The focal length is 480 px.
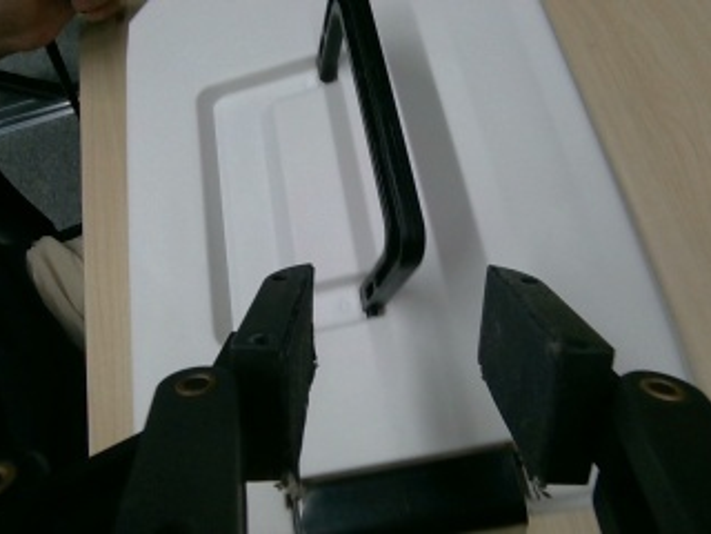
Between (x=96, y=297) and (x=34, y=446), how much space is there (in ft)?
0.392

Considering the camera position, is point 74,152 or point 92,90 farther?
point 74,152

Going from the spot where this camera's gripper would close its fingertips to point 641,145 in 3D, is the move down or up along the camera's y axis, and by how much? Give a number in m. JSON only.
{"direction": "up", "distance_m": 0.085}

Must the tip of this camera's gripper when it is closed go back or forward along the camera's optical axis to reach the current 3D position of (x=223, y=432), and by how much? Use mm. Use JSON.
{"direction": "back", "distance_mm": 54}

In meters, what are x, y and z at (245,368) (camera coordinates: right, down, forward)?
(-0.016, 0.015, 0.071)

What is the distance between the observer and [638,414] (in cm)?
6.2

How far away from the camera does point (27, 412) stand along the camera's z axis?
1.141 feet

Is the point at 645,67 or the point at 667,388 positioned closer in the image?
the point at 667,388

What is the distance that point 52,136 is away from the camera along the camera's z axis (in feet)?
4.062

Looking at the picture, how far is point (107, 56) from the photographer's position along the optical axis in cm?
41.0

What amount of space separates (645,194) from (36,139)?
141.6 centimetres

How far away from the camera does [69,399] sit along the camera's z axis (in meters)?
0.381

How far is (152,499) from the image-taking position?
1.91 inches

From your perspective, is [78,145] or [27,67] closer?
[78,145]

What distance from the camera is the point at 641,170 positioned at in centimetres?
30.0

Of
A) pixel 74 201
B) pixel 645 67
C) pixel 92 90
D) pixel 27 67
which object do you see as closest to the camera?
pixel 645 67

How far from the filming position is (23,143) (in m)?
1.246

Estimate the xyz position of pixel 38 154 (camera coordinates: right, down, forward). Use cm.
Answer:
(-81.9, -29.0, 122.8)

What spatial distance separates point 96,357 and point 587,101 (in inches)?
14.74

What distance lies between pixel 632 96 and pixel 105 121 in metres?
0.392

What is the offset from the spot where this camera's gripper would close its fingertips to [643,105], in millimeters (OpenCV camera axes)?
(178, -113, 200)

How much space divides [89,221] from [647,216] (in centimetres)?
38.5

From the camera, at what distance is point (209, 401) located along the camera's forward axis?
6.4 cm

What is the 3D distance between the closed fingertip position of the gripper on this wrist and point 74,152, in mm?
1351

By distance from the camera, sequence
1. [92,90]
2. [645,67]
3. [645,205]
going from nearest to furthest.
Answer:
[645,205], [645,67], [92,90]

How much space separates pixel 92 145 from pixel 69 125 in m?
1.042

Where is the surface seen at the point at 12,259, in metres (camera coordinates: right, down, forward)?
(-0.323, -0.007, 0.446)
